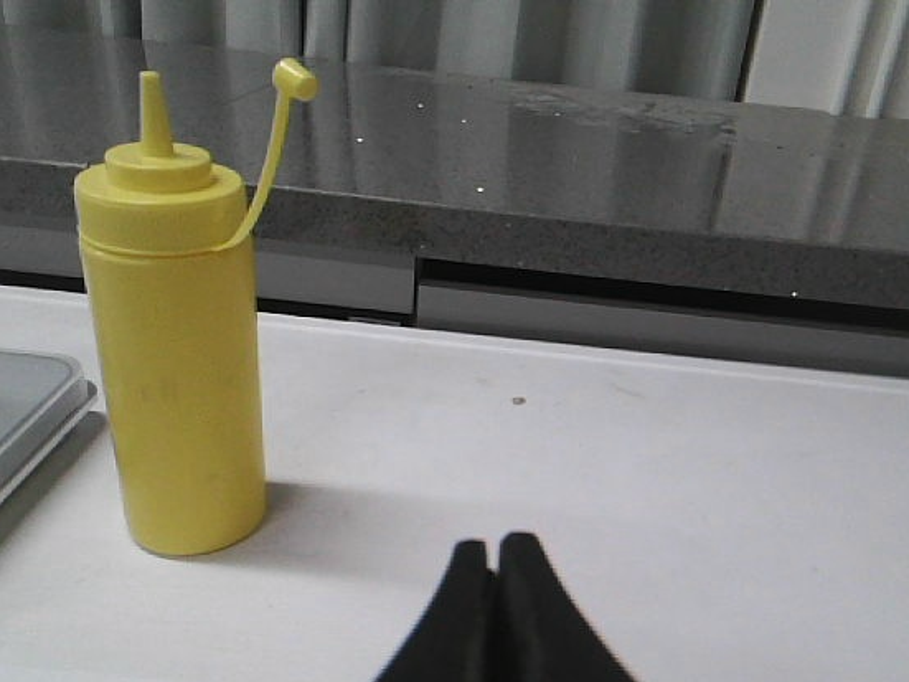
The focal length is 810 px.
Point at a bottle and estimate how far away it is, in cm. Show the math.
Location: (175, 380)
Opposite edges: (145, 549), (194, 146)
Size in the image = sqrt((194 - 145)^2 + (549 - 146)^2) = 406 px
Actual size ≈ 17.5 cm
Depth = focal length * actual size / size in the image = 810 * 17.5 / 406 = 34.9 cm
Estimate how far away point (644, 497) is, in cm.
43.6
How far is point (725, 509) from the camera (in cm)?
43.3
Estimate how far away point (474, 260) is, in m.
0.562
